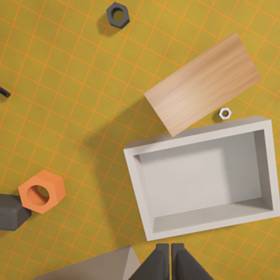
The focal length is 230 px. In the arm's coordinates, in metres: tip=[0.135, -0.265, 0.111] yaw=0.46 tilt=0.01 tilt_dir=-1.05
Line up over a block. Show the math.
Block: at (203, 84)
Spot straight below the gripper: (169, 189)
Gap right in the image ≈ 0.024 m
Gap up in the image ≈ 0.096 m
Image right, in the arm's axes = (cos(yaw), sin(yaw)) = (cos(0.46), sin(0.46)) = (0.896, 0.444)
Image up, in the arm's axes = (-sin(yaw), cos(yaw)) = (-0.444, 0.896)
Move = gap right * image right + gap up * image up = 0.024 * (0.896, 0.444) + 0.096 * (-0.444, 0.896) = (-0.021, 0.097) m
Target = tip + move = (0.135, -0.265) + (-0.021, 0.097) = (0.114, -0.168) m
Distance to move = sqrt((-0.021)^2 + 0.097^2) = 0.099 m
Lined up already (within 0.02 m)? 0.099 >= 0.02, so no
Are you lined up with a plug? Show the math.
Plug: at (4, 212)
Spot straight below the gripper: (169, 189)
Gap right in the image ≈ -0.142 m
Gap up in the image ≈ -0.008 m
Image right, in the arm's axes = (cos(yaw), sin(yaw)) = (cos(0.46), sin(0.46)) = (0.896, 0.444)
Image up, in the arm's axes = (-sin(yaw), cos(yaw)) = (-0.444, 0.896)
Move = gap right * image right + gap up * image up = -0.142 * (0.896, 0.444) + (-0.008) * (-0.444, 0.896) = (-0.124, -0.070) m
Target = tip + move = (0.135, -0.265) + (-0.124, -0.070) = (0.011, -0.335) m
Distance to move = sqrt((-0.124)^2 + (-0.070)^2) = 0.142 m
Lined up (within 0.02 m)? 0.142 >= 0.02, so no
